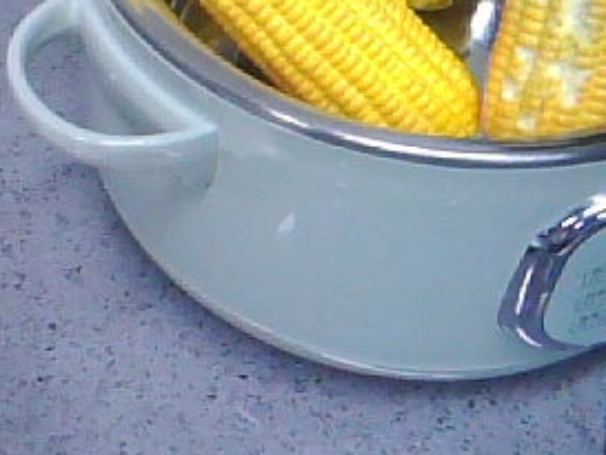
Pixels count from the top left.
Between the spot at pixel column 16, row 207 and the spot at pixel column 596, row 243, which is nearer the lens? Tell me briefly. -> The spot at pixel column 596, row 243 is in front.
Looking at this photo, is the spot at pixel column 12, row 245 or the spot at pixel column 391, row 205 farther from where the picture was taken? Tell me briefly. -> Farther: the spot at pixel column 12, row 245
What distance separates the spot at pixel column 342, row 389 from the camera? Tell me briefly. -> About 399 millimeters from the camera.
Find the depth of the spot at pixel column 63, row 453. Tell me briefly. -> Approximately 378 millimeters.
